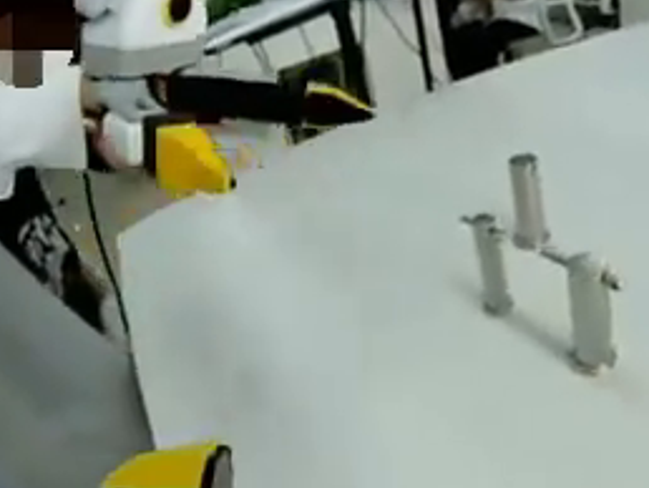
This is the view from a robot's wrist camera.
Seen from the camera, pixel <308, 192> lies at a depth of 56 centimeters.
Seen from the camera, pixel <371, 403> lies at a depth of 28 centimeters.
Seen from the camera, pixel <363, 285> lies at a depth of 38 centimeters.
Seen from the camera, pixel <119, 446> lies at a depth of 31 centimeters.
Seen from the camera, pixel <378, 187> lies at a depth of 51 centimeters.
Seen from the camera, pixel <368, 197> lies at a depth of 50 centimeters.
